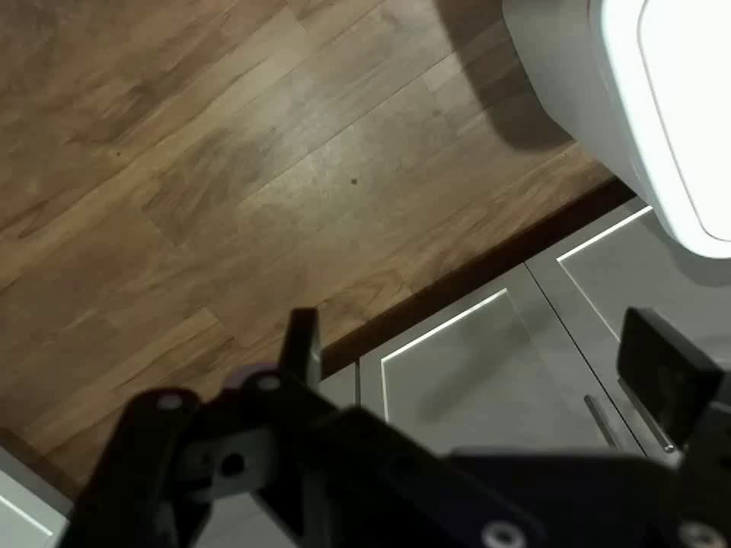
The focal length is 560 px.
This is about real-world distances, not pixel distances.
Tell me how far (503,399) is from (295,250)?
0.567 m

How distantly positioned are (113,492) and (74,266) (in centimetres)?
132.7

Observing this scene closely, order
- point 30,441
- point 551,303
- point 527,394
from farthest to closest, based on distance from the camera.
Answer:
point 30,441 → point 551,303 → point 527,394

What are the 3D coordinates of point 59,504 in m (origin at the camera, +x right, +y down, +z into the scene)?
(-0.845, 0.636, 1.545)

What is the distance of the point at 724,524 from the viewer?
2.79 inches

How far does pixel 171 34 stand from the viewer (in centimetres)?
105.5

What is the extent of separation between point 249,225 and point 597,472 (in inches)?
46.56

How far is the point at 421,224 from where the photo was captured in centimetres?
123.9

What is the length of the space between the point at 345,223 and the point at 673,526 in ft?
3.857

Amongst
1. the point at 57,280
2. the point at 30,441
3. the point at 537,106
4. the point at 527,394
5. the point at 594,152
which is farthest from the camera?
the point at 30,441

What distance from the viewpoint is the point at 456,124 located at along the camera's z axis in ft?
3.756

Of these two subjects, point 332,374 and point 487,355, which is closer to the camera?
point 487,355

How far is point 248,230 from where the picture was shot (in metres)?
1.235

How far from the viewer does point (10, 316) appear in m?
1.311

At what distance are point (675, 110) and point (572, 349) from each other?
47.9 centimetres

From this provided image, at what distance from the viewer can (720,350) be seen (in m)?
0.771

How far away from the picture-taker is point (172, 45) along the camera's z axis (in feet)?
3.491

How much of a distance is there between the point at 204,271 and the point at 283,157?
32.6 cm

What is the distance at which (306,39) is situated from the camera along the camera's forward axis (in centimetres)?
106.6

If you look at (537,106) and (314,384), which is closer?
(314,384)

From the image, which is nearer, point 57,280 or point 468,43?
point 468,43

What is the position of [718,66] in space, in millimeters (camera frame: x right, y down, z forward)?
(343, -202, 543)

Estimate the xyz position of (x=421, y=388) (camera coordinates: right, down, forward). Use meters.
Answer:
(0.112, 0.229, 1.115)
